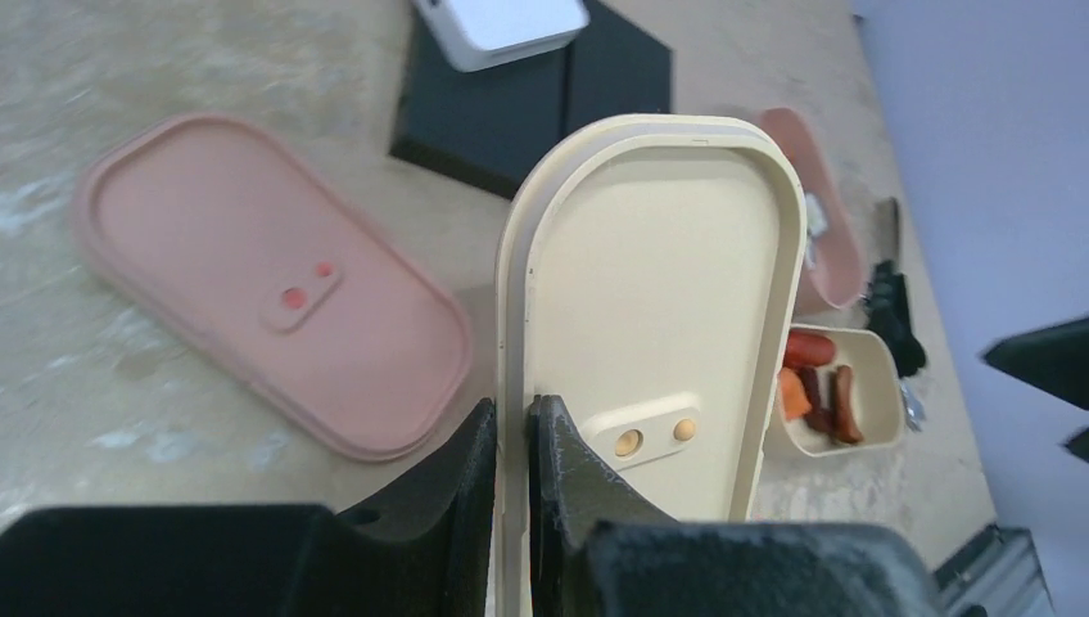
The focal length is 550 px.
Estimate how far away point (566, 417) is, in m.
0.125
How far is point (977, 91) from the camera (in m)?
0.707
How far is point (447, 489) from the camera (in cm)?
8.4
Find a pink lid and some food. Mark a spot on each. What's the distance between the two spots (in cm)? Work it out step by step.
Pink lid: pixel (217, 230), depth ≈ 25.0 cm
Food: pixel (791, 391), depth ≈ 44.2 cm
Difference across the image ≈ 35.9 cm
Depth difference = 44.2 − 25.0 = 19.2 cm
Straight-line distance = √(difference across the image² + depth difference²) = √(35.9² + 19.2²) = 40.7 cm
